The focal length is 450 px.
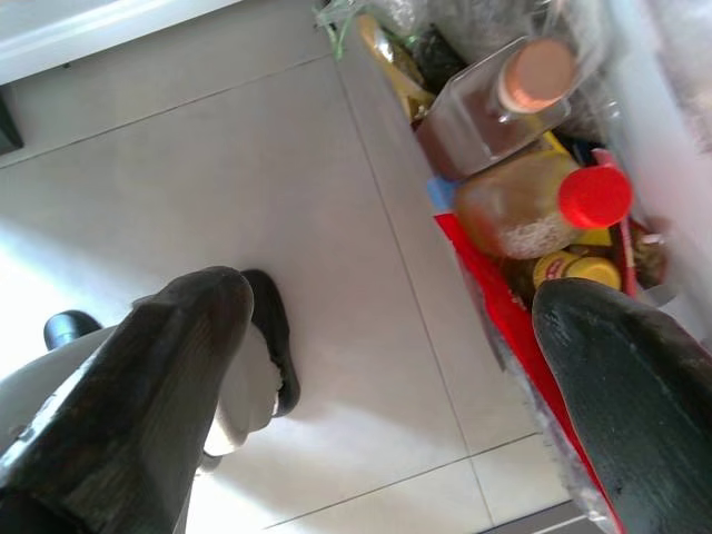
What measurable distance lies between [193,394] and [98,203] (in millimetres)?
653

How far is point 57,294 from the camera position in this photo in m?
0.63

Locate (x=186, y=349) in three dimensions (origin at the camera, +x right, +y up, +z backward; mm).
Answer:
(-26, -13, -69)

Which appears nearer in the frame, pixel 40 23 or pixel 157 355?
pixel 157 355

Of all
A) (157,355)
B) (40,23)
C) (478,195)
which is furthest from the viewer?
(40,23)

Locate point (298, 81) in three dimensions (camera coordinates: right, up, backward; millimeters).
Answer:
(-79, 253, -624)

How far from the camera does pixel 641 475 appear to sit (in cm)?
7.1

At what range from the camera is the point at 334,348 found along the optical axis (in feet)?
2.09

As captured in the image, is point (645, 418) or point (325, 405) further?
point (325, 405)

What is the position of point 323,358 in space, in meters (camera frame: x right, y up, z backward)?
(-0.045, -0.136, -0.640)

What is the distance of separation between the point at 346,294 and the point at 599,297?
56.1 cm

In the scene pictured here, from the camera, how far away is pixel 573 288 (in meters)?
0.09

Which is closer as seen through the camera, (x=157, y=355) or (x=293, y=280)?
(x=157, y=355)

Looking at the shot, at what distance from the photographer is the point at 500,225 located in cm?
32.9

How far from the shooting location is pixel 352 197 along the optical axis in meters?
0.63

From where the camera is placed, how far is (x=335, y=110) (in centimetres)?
62.6

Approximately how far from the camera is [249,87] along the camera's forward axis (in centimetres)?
62.5

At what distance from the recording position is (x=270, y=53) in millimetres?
623

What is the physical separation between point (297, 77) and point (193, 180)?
0.20m

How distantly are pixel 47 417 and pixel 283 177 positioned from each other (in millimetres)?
594

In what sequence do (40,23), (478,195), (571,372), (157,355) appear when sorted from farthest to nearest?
(40,23) → (478,195) → (571,372) → (157,355)

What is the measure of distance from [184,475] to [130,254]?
2.059 feet

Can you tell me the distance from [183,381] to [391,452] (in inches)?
25.40
